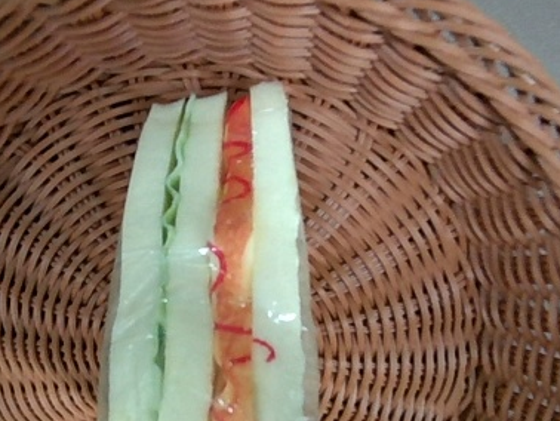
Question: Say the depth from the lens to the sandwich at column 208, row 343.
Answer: about 140 mm

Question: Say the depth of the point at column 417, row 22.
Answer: about 161 mm

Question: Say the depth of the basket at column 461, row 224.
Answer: about 218 mm

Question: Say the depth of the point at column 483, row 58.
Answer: about 165 mm

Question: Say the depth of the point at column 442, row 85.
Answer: about 177 mm

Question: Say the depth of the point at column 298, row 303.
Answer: about 148 mm

